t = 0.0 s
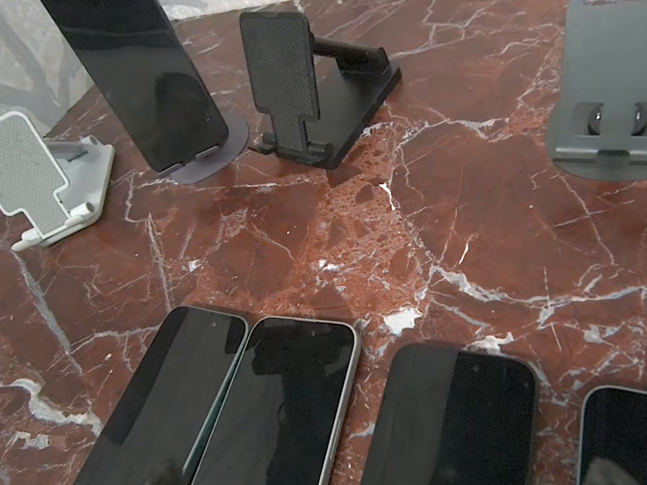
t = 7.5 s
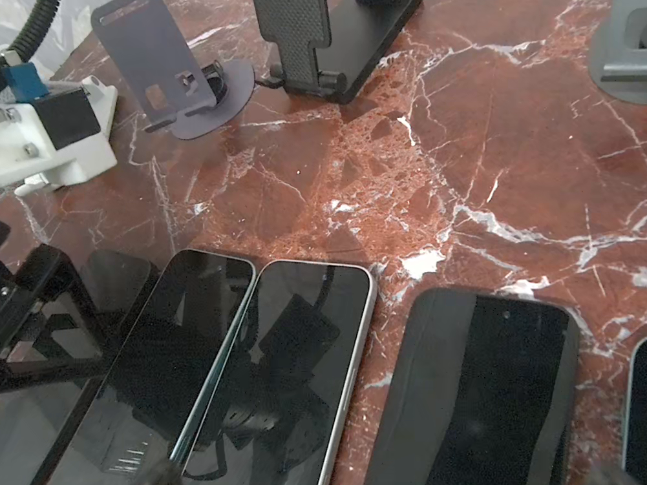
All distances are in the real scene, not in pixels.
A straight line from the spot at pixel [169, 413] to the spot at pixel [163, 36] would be 23.7 cm long.
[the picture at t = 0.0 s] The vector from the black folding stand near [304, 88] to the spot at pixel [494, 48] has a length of 16.5 cm.
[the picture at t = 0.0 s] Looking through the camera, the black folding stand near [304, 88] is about 30.7 cm away.
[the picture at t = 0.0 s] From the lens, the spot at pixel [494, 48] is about 34.2 cm away.
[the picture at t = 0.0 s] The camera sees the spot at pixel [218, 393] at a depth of 26.2 cm.
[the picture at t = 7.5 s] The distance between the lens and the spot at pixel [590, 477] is 8.6 cm.
